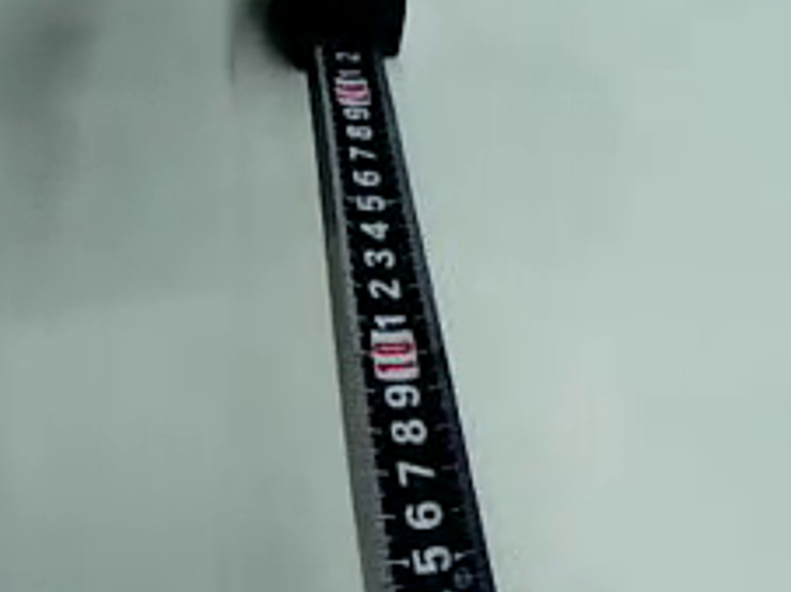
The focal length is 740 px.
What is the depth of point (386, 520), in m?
0.154
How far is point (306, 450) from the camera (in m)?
0.176
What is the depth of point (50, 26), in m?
0.272
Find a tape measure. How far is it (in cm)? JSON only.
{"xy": [428, 579], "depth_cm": 14.8}
